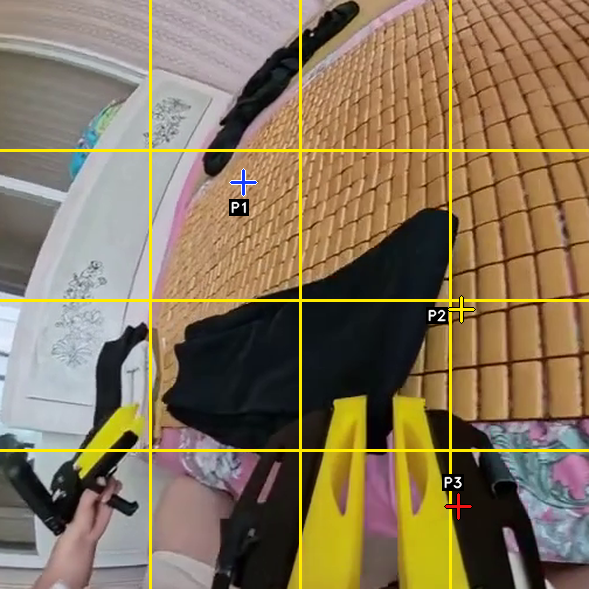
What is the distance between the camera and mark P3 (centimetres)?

About 5.7 centimeters from the camera.

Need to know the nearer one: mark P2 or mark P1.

The nearer one is mark P2.

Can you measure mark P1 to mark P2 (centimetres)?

It's about 63.6 centimeters.

